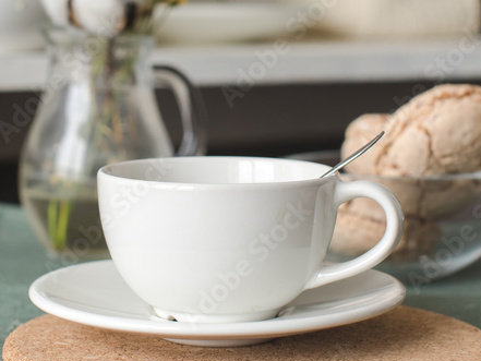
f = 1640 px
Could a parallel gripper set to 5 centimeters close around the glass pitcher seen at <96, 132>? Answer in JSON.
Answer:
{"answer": false}
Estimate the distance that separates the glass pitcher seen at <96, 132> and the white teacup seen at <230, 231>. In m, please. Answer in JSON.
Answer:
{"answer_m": 0.240}
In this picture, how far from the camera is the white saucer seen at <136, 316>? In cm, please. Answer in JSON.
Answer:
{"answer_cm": 65.9}
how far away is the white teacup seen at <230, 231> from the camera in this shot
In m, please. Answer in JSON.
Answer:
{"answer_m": 0.633}
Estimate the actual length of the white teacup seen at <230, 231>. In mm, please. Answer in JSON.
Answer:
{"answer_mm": 116}
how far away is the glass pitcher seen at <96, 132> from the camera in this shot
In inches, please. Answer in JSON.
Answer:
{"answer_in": 34.0}
